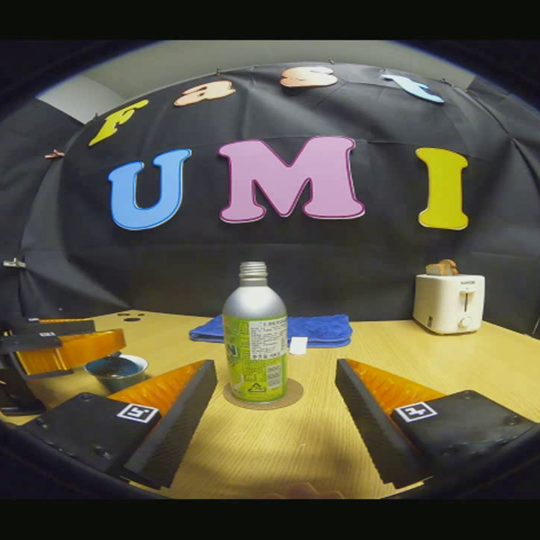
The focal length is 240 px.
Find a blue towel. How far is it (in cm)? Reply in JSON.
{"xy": [325, 331], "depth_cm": 48.9}
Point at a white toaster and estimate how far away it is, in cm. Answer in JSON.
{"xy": [449, 295], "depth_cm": 38.6}
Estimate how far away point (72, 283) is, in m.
0.557
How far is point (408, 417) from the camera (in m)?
0.067
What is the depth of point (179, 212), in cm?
61.9
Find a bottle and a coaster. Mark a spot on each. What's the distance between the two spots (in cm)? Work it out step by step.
Bottle: pixel (253, 312), depth ≈ 23.0 cm
Coaster: pixel (292, 392), depth ≈ 27.1 cm
Difference in the image plane ≈ 13.6 cm
Depth difference = 27.1 - 23.0 = 4.1 cm
Distance = √(difference in the image plane² + depth difference²) = √(13.6² + 4.1²) = 14.2 cm
